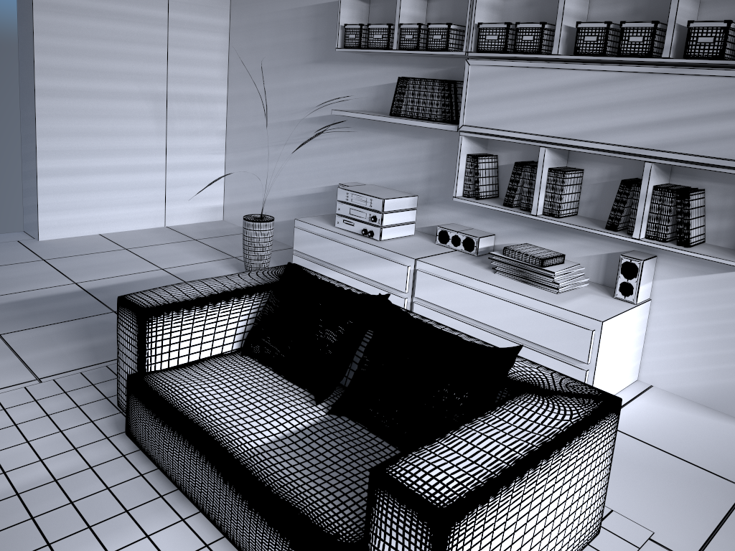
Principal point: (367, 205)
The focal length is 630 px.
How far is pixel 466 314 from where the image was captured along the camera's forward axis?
3.40m

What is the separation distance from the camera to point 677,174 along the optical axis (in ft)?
10.2

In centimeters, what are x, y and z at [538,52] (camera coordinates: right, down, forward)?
(89, -80, 329)

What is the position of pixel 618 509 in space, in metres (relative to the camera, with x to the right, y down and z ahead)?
(0.90, 1.09, 2.28)

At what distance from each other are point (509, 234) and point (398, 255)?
2.28 feet

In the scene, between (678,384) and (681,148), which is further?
(678,384)

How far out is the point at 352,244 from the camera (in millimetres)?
4030

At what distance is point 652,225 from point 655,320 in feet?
1.87

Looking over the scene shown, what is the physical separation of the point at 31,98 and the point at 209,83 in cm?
150

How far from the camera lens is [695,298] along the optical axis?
311 centimetres

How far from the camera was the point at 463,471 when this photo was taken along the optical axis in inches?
59.1

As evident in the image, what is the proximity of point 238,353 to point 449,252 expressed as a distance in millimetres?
1664

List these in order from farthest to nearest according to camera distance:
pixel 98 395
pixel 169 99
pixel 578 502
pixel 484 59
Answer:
pixel 169 99 > pixel 484 59 > pixel 98 395 > pixel 578 502

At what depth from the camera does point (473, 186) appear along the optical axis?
3.77 metres

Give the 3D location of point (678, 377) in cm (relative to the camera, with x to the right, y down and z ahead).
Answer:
(157, 87, 319)

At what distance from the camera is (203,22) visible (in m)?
5.62

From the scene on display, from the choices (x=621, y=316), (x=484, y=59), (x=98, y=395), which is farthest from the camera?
(x=484, y=59)

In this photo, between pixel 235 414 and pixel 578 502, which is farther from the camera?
pixel 235 414

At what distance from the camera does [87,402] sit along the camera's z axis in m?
2.70

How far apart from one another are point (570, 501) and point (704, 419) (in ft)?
5.11

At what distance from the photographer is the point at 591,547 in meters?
2.07

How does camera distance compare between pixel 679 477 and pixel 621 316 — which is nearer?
pixel 679 477

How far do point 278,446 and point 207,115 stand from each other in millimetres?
4322
